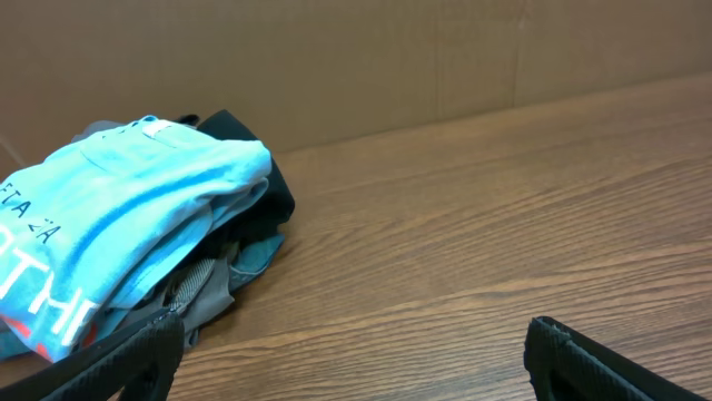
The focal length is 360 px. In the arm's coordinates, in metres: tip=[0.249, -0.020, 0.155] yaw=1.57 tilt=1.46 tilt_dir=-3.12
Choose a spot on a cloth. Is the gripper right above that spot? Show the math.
Cloth: at (149, 183)
Where the gripper would land: below the image
Gap right in the image: about -0.156 m
Gap up in the image: about 0.164 m
Image right, in the arm's axes = (cos(yaw), sin(yaw)) = (cos(1.57), sin(1.57)) = (0.001, 1.000)
Image up, in the arm's axes = (-sin(yaw), cos(yaw)) = (-1.000, 0.001)
Move = gap right * image right + gap up * image up = -0.156 * (0.001, 1.000) + 0.164 * (-1.000, 0.001) = (-0.164, -0.156) m
New position = tip + move = (0.249, -0.020) + (-0.164, -0.156) = (0.085, -0.176) m
Distance to move = sqrt((-0.164)^2 + (-0.156)^2) = 0.226 m
Lined up (within 0.02 m)? 0.226 >= 0.02, so no
